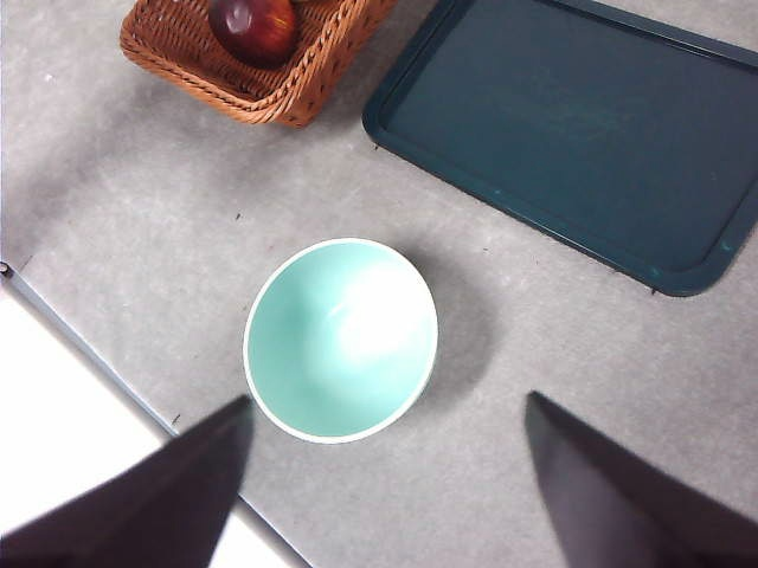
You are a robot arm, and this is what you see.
<question>Gust hitting the basket near [169, 40] on its outward-facing side: would it move left or right in the photo?</question>
<answer>right</answer>
<question>Suppose a sheet of paper hides the photo's right half. Would most of the dark teal tray near [601, 123] be hidden?</question>
<answer>yes</answer>
